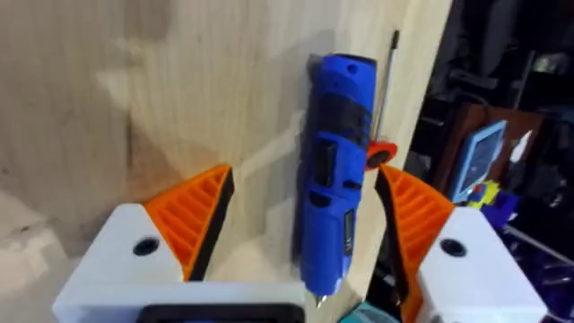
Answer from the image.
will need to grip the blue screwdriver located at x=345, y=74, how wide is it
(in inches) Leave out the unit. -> 1.5
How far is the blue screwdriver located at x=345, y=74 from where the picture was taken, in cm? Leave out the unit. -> 19.5
